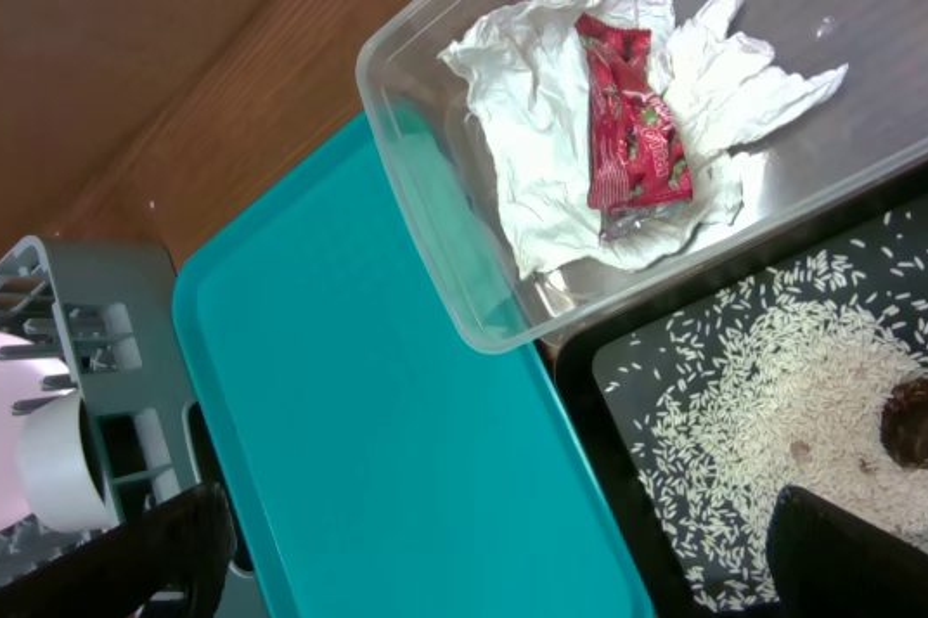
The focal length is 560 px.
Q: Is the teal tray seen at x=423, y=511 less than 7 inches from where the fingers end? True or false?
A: false
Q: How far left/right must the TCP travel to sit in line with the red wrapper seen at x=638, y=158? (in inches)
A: right by 3 inches
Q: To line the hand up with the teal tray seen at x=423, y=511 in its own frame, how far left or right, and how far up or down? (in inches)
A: left by 2 inches, down by 9 inches
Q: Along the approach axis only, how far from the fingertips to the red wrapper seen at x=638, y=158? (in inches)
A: around 9 inches
